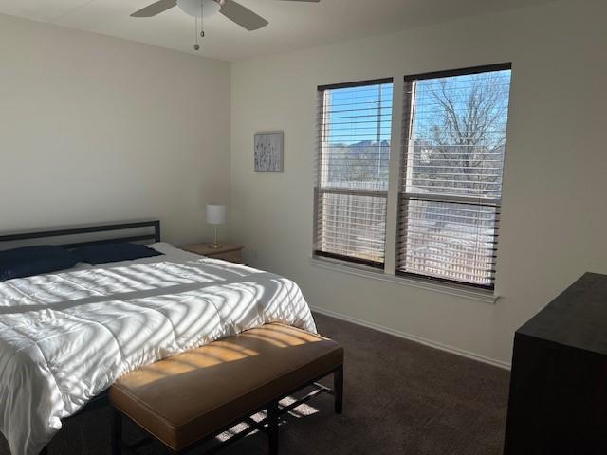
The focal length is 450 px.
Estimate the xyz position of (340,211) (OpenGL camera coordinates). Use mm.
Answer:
(350, 146, -4195)

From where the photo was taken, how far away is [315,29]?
11.6ft

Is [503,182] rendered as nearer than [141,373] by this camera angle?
No

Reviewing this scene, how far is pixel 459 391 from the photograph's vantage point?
115 inches

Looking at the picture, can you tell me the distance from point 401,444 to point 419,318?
1.46 meters

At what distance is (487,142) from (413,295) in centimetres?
133

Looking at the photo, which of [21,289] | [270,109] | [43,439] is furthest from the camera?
[270,109]

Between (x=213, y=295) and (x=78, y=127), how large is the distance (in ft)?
7.07

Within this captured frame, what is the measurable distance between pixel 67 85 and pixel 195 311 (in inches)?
95.4

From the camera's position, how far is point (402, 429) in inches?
97.7

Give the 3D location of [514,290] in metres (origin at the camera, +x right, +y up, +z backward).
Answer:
(1.50, -0.45, -3.20)

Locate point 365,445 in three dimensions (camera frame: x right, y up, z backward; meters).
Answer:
(0.32, -1.13, -2.33)

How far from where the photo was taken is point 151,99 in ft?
13.9

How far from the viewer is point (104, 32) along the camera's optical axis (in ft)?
12.4

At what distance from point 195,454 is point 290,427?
0.53m

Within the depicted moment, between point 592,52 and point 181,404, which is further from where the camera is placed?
point 592,52

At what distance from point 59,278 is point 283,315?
4.99 ft

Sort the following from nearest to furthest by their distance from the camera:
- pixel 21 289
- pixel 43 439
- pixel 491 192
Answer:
1. pixel 43 439
2. pixel 21 289
3. pixel 491 192

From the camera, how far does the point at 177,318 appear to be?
2373 millimetres

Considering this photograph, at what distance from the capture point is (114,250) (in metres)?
3.69

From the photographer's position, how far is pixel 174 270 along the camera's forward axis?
329 cm

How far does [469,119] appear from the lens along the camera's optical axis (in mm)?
3322

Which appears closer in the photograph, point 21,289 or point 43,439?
point 43,439
